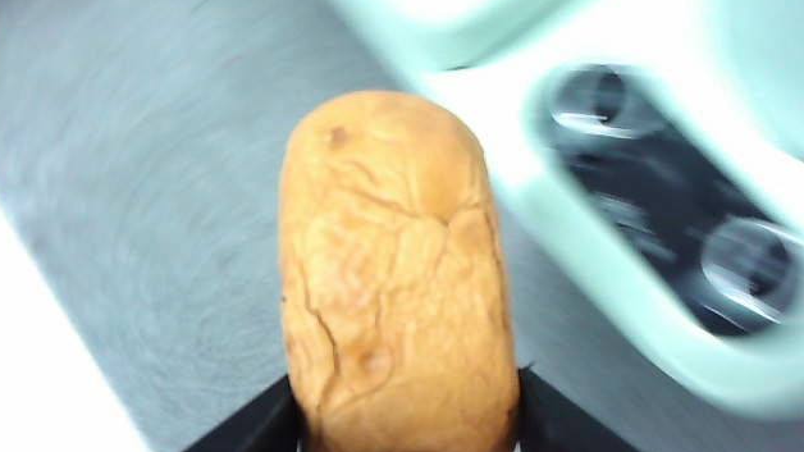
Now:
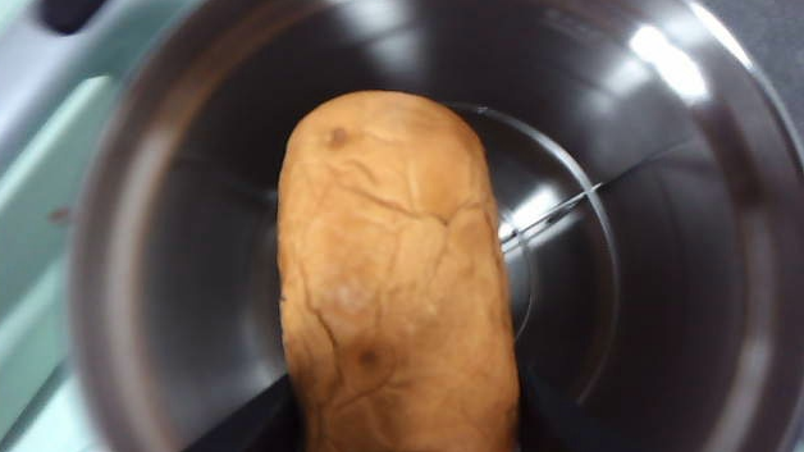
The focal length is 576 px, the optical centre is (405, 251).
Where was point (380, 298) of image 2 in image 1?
moved
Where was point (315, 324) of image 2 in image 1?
moved
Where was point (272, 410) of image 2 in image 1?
on the gripper
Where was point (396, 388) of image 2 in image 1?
moved
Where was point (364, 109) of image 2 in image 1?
moved
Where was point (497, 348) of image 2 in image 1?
moved
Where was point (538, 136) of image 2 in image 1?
out of view
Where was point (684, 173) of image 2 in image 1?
out of view
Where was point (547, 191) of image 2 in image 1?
out of view
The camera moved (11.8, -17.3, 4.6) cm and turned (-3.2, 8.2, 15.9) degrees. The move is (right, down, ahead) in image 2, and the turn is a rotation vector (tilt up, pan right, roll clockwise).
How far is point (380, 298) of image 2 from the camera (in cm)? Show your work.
Match in image 1: it moved, so can't triangulate
Depth ≈ 9.9 cm
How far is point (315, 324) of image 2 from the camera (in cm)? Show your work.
Match in image 1: it moved, so can't triangulate
Depth ≈ 10.1 cm
